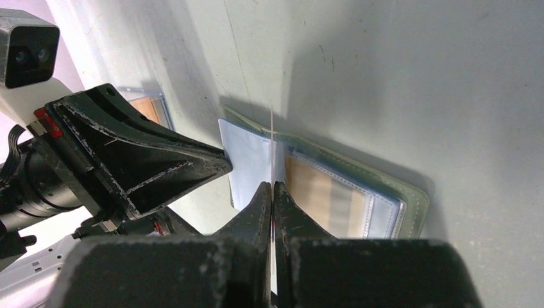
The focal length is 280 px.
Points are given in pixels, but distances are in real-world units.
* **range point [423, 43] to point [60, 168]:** 0.22 m.
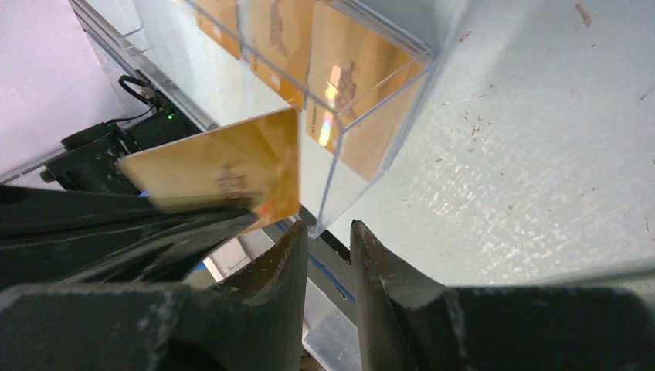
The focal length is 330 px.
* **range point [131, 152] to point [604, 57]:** 0.42 m.
